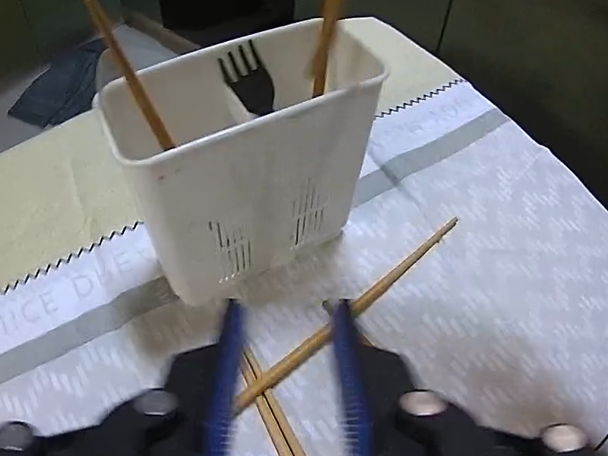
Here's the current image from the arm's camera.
Find the table and give the pixel.

556,250

Find the black fork and give the pixel.

248,79

Where in the image can you see a white utensil holder?

244,174

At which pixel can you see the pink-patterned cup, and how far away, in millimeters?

no pink-patterned cup in view

Locate a slanting chopstick with one point.

122,60

